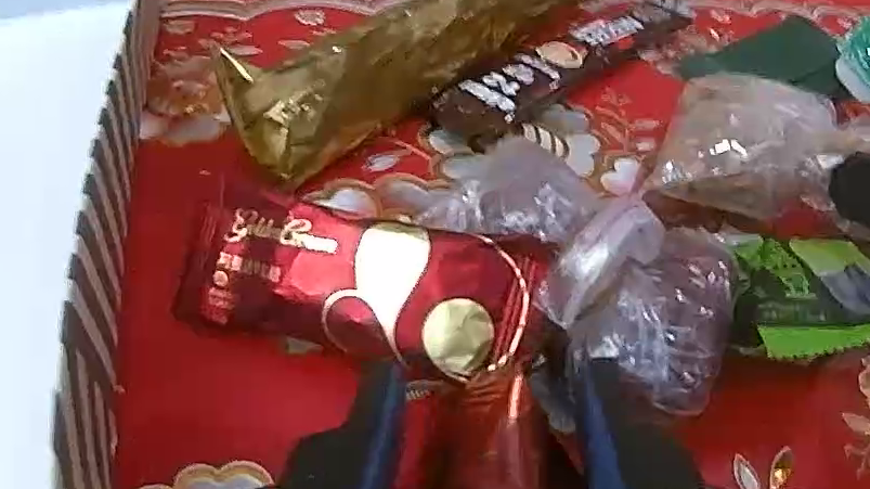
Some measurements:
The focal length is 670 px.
How wide is the red foil snack at pixel x=433, y=300, so I know how far to open the claw? Roughly is fine. Say it as you would aloud. three centimetres
How far away does the red foil snack at pixel x=433, y=300 sit from the point where this was shot? Roughly is fine. Say it as you would aloud. thirteen centimetres
